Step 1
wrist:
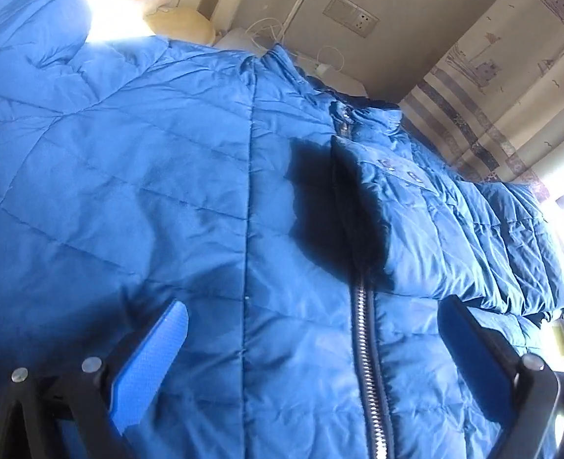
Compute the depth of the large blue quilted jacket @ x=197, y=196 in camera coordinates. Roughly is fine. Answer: approx. 17 cm
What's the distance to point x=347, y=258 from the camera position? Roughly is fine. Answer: approx. 19 cm
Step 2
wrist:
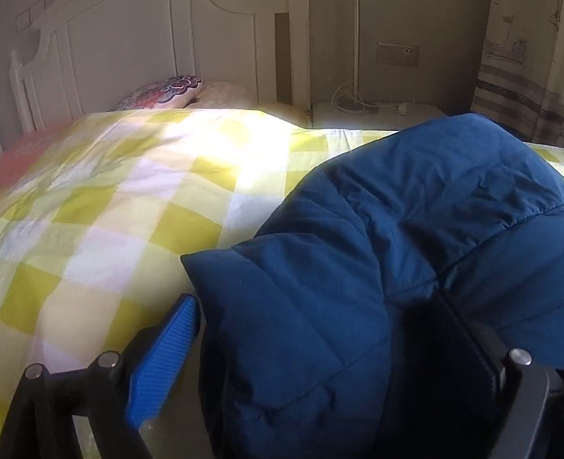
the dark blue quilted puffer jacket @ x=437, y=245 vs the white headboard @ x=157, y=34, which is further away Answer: the white headboard
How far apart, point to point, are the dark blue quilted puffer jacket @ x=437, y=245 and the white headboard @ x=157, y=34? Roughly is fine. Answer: approx. 123 cm
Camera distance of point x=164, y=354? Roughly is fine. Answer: approx. 9 cm
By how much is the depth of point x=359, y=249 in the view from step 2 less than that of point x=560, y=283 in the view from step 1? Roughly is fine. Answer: 10 cm
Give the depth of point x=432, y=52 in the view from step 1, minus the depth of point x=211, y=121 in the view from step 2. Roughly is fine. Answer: 43 cm
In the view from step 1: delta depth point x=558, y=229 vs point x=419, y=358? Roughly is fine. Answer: approx. 26 cm
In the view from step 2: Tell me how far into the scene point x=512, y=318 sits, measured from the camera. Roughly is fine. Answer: approx. 9 cm
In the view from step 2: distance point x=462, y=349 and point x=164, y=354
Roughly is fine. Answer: approx. 9 cm
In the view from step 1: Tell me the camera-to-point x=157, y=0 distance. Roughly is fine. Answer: approx. 64 cm
